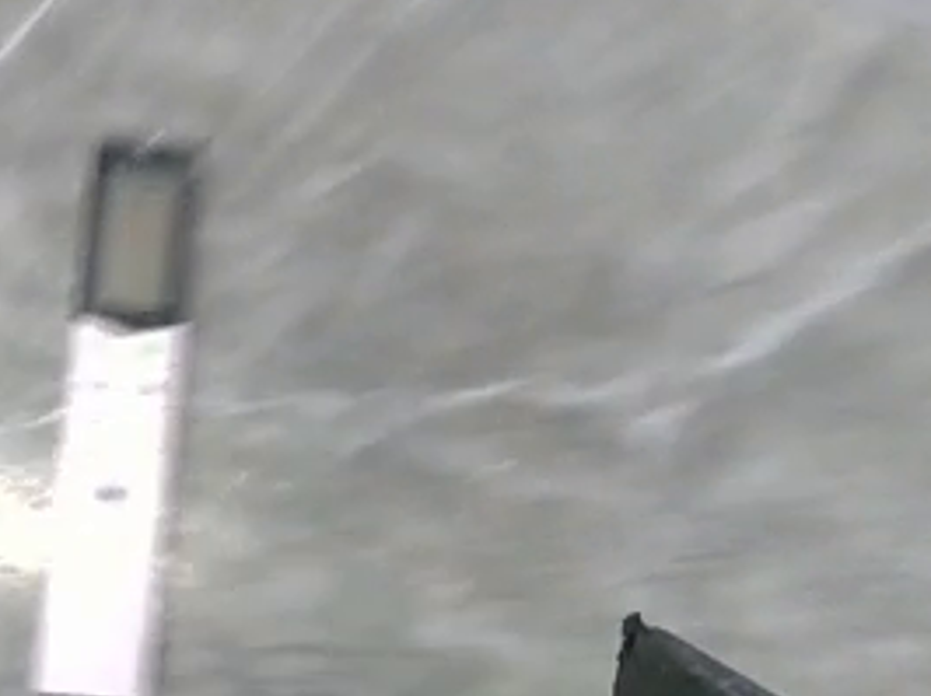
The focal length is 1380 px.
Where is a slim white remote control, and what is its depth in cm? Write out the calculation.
Location: (117, 473)
Edge pixels: (66, 413), (184, 425)
Size in the image = sqrt((184 - 66)^2 + (425 - 413)^2) = 119 px
Real size ≈ 3.2 cm
Distance = focal length * real size / size in the image = 1380 * 3.2 / 119 = 37.1 cm
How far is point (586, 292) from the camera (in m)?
0.41
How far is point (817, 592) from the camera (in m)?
0.41
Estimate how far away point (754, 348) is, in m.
0.42
